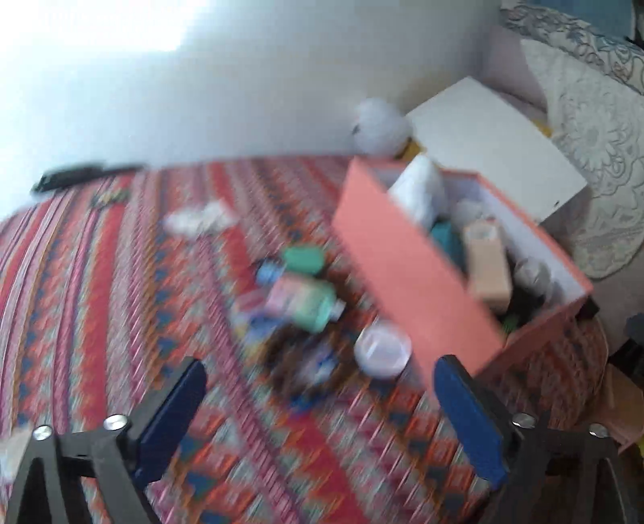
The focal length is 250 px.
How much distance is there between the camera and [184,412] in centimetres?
7.5

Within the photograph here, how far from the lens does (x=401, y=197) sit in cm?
33.0

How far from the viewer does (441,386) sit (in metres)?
0.090

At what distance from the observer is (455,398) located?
78mm

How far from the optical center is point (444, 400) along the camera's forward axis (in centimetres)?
8.6

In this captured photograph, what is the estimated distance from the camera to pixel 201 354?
0.271 metres

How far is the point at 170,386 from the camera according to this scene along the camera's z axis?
0.074 m

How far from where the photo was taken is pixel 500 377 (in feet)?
0.964

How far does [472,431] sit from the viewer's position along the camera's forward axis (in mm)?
62
